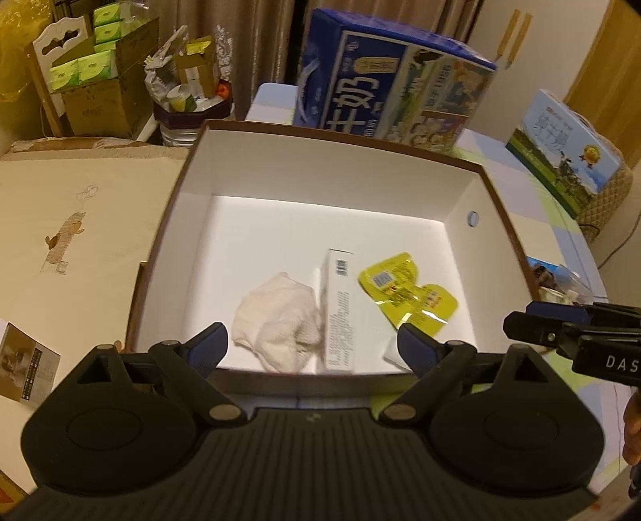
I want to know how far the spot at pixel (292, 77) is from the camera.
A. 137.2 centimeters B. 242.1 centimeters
A
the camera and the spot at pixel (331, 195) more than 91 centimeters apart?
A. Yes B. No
B
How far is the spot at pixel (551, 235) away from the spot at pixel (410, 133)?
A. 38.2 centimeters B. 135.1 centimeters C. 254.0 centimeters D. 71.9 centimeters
A
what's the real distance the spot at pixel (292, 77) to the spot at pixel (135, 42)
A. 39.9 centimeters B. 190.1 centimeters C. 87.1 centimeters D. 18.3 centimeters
C
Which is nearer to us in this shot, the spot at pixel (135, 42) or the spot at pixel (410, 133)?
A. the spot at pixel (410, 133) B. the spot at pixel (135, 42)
A
